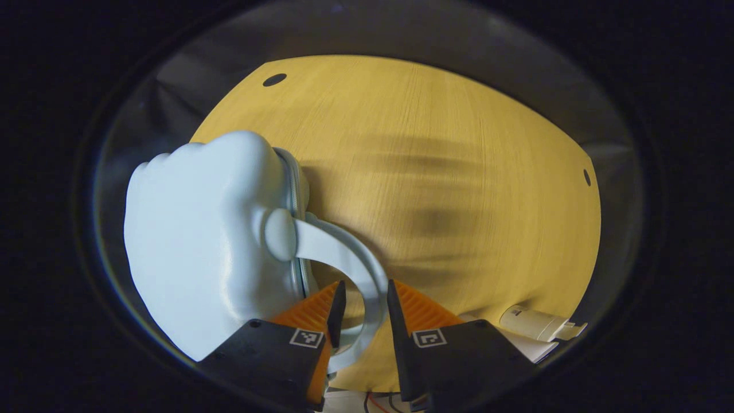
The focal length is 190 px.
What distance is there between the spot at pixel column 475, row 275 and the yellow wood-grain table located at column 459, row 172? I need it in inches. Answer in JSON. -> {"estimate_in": 5.5}
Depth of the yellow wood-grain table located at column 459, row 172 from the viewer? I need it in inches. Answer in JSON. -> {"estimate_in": 7.8}
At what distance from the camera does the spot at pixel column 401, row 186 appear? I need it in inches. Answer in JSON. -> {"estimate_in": 7.8}
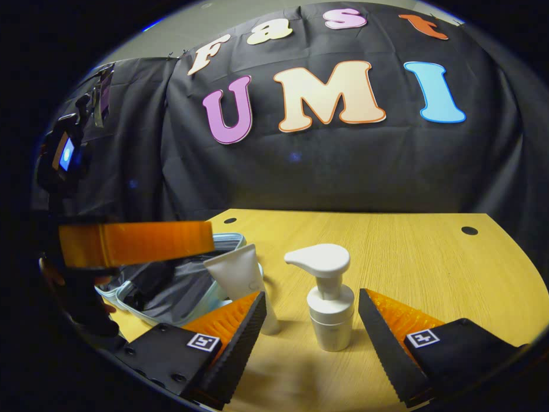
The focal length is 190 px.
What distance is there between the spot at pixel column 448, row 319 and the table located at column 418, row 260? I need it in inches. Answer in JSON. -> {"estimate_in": 7.1}
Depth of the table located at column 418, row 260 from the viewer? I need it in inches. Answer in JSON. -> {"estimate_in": 11.5}
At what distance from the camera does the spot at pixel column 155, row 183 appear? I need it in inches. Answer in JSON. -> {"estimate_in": 39.1}
